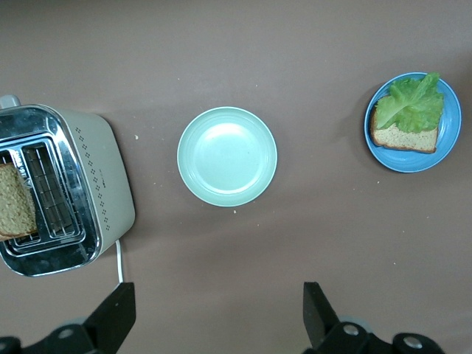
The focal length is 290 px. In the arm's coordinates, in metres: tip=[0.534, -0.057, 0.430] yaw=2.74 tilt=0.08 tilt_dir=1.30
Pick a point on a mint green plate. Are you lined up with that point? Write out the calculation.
Mint green plate: pixel (226, 153)
Going straight down, the gripper lands at: (231, 174)
Gap right in the image ≈ -0.009 m
Gap up in the image ≈ 0.045 m
Image right, in the arm's axes = (cos(yaw), sin(yaw)) = (cos(2.74), sin(2.74)) = (-0.920, 0.391)
Image up, in the arm's axes = (-sin(yaw), cos(yaw)) = (-0.391, -0.920)
Move = gap right × image right + gap up × image up = -0.009 × (-0.920, 0.391) + 0.045 × (-0.391, -0.920) = (-0.009, -0.045) m
New position = tip + move = (0.534, -0.057) + (-0.009, -0.045) = (0.525, -0.102) m
Length of the move = √((-0.009)² + (-0.045)²) = 0.046 m
Lined up (within 0.02 m)? 0.046 ≥ 0.02, so no
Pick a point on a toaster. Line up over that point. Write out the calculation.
Toaster: pixel (64, 153)
Going straight down, the gripper lands at: (231, 174)
Gap right in the image ≈ -0.234 m
Gap up in the image ≈ 0.062 m
Image right, in the arm's axes = (cos(yaw), sin(yaw)) = (cos(2.74), sin(2.74)) = (-0.920, 0.391)
Image up, in the arm's axes = (-sin(yaw), cos(yaw)) = (-0.391, -0.920)
Move = gap right × image right + gap up × image up = -0.234 × (-0.920, 0.391) + 0.062 × (-0.391, -0.920) = (0.191, -0.149) m
New position = tip + move = (0.534, -0.057) + (0.191, -0.149) = (0.725, -0.206) m
Length of the move = √(0.191² + (-0.149)²) = 0.242 m
Lined up before the move (within 0.02 m)? 0.242 ≥ 0.02, so no
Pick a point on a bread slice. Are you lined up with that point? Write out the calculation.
Bread slice: pixel (17, 206)
Going straight down, the gripper lands at: (231, 174)
Gap right in the image ≈ -0.308 m
Gap up in the image ≈ -0.012 m
Image right, in the arm's axes = (cos(yaw), sin(yaw)) = (cos(2.74), sin(2.74)) = (-0.920, 0.391)
Image up, in the arm's axes = (-sin(yaw), cos(yaw)) = (-0.391, -0.920)
Move = gap right × image right + gap up × image up = -0.308 × (-0.920, 0.391) + (-0.012) × (-0.391, -0.920) = (0.288, -0.109) m
New position = tip + move = (0.534, -0.057) + (0.288, -0.109) = (0.822, -0.166) m
Length of the move = √(0.288² + (-0.109)²) = 0.308 m
Lined up (within 0.02 m)? 0.308 ≥ 0.02, so no
